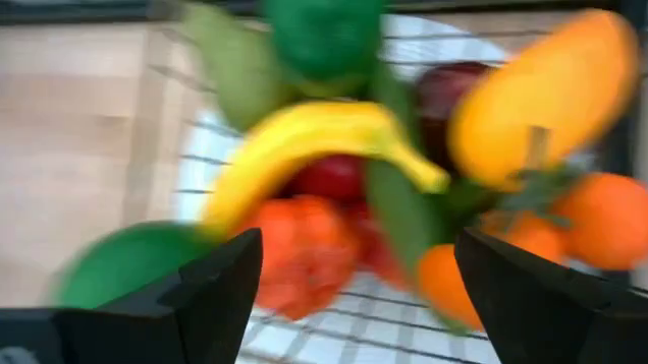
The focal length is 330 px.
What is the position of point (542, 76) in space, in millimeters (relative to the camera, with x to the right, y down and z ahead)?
(97, -47, 145)

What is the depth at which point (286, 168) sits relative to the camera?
19.3 centimetres

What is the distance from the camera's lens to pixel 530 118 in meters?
0.15

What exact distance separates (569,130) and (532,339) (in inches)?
4.54

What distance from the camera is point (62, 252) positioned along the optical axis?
0.38m

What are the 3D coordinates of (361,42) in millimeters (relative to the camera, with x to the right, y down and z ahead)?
(16, -62, 145)

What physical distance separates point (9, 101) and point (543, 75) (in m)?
0.58

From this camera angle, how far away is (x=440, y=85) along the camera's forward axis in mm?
205

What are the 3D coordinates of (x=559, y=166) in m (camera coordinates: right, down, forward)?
(0.113, -0.008, 0.155)

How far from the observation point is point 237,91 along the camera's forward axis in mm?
204

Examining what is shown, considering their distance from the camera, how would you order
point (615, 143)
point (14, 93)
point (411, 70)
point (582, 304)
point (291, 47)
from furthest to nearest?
point (14, 93) → point (411, 70) → point (615, 143) → point (291, 47) → point (582, 304)

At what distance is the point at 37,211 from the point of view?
0.40 meters

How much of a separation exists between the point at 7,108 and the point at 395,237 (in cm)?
53.1

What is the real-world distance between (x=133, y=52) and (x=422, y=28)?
0.32 metres

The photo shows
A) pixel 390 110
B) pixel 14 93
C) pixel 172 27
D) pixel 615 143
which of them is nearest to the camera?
pixel 390 110

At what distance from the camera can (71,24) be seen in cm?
41.2

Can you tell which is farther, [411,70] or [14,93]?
[14,93]

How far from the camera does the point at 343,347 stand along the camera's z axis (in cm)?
27.6

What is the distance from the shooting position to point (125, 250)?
153 millimetres

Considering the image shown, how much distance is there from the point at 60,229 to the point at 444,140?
43.1cm

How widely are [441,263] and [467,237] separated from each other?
6.0 centimetres

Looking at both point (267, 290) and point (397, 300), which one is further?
point (397, 300)

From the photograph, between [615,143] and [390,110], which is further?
[615,143]
